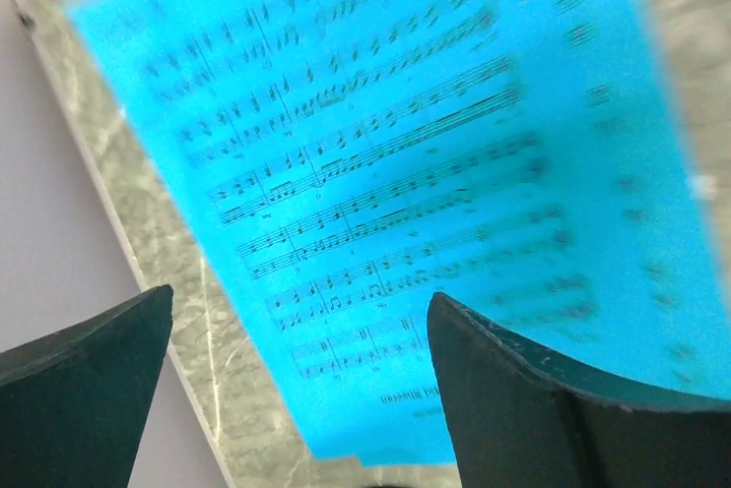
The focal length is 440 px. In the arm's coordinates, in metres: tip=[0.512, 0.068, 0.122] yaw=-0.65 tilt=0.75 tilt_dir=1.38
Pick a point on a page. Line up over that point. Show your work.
Page: at (408, 149)
Spot straight below the gripper: (379, 237)
Error right in the image ≈ 0.014 m
Error up in the image ≈ 0.048 m
Image right, in the arm's axes = (cos(yaw), sin(yaw)) = (cos(-0.65), sin(-0.65)) = (0.796, -0.605)
Image up, in the arm's axes = (-sin(yaw), cos(yaw)) = (0.605, 0.796)
Move = error right × image right + error up × image up = 0.014 × (0.796, -0.605) + 0.048 × (0.605, 0.796) = (0.040, 0.030) m
Target = tip + move = (0.512, 0.068) + (0.040, 0.030) = (0.552, 0.098) m
Length of the move = √(0.040² + 0.030²) = 0.050 m
Lined up to begin with (within 0.02 m)? 0.050 ≥ 0.02, so no
